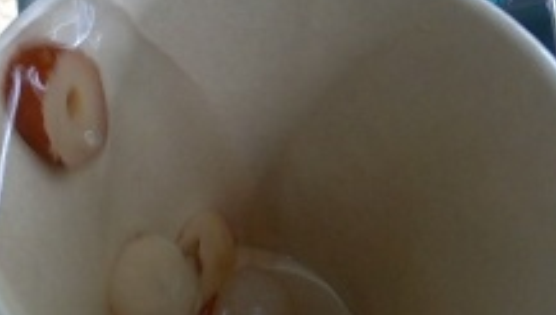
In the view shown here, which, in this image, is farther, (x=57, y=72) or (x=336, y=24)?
(x=336, y=24)

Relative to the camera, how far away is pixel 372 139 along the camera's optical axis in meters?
0.118

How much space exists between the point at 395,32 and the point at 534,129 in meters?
0.027

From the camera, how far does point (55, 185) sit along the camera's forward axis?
0.085m

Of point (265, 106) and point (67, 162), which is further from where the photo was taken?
point (265, 106)

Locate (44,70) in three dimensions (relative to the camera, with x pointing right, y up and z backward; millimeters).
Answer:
(-36, 13, -81)

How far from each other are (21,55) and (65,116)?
0.039 feet

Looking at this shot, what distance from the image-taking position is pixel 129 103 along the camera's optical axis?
0.327ft

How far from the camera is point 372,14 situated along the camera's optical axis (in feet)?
0.328

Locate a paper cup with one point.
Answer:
[293, 195]

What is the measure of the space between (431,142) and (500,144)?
1.3cm

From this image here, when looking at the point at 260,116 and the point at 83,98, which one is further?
the point at 260,116

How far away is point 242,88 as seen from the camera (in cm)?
11.8

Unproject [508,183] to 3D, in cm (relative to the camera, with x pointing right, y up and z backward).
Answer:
(3.5, -0.4, -9.2)

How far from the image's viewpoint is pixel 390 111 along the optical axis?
0.365 feet

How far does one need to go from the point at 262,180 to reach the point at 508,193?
6.2cm

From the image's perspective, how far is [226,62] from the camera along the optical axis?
0.363 ft

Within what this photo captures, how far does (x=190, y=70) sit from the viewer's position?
0.355 feet
